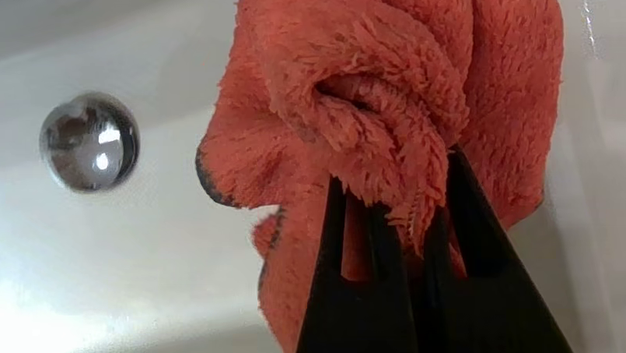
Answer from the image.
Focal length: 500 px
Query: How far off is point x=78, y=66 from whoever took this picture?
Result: Maybe 37.5 centimeters.
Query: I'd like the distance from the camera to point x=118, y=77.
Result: Point x=118, y=77 sits about 37.4 centimeters away.
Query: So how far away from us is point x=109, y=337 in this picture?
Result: Close to 42.1 centimeters.
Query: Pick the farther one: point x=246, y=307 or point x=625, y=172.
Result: Point x=246, y=307 is further away.
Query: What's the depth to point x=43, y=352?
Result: Close to 43.7 centimeters.
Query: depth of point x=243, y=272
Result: Roughly 36.7 centimeters from the viewpoint.
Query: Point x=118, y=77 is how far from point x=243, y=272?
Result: approx 16.9 centimeters
